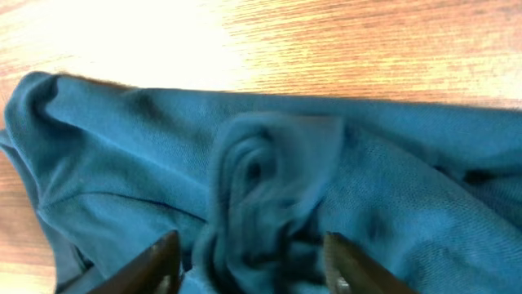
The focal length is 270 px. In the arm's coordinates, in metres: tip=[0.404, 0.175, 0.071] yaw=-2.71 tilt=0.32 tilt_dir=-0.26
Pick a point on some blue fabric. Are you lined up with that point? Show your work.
Blue fabric: at (250, 171)
Where the gripper would land: (282, 188)
Gap right in the picture ~ -0.019 m
Gap up in the picture ~ 0.008 m
Picture right, in the arm's axes = (cos(yaw), sin(yaw)) = (cos(-2.71), sin(-2.71)) = (-0.908, -0.418)
Picture up, in the arm's axes = (-sin(yaw), cos(yaw)) = (0.418, -0.908)
Move = gap right * picture right + gap up * picture up = -0.019 * (-0.908, -0.418) + 0.008 * (0.418, -0.908) = (0.021, 0.001) m
New position = tip + move = (0.404, 0.175) + (0.021, 0.001) = (0.425, 0.176) m
Length of the move = sqrt(0.021**2 + 0.001**2) = 0.021 m
Lined up (within 0.02 m)? 0.021 >= 0.02, so no
